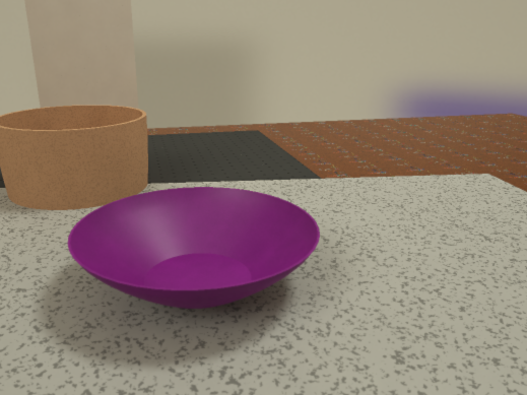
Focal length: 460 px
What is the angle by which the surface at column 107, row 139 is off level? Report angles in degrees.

~89 degrees

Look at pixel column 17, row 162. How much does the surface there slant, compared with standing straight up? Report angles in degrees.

~2 degrees

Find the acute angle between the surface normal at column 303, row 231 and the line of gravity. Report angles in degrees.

~49 degrees

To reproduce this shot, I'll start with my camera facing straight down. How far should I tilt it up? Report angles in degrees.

~70 degrees

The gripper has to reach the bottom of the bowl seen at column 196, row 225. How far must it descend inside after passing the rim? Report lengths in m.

~0.04 metres

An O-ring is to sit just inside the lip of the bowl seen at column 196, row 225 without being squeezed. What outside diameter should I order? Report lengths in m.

~0.15 metres

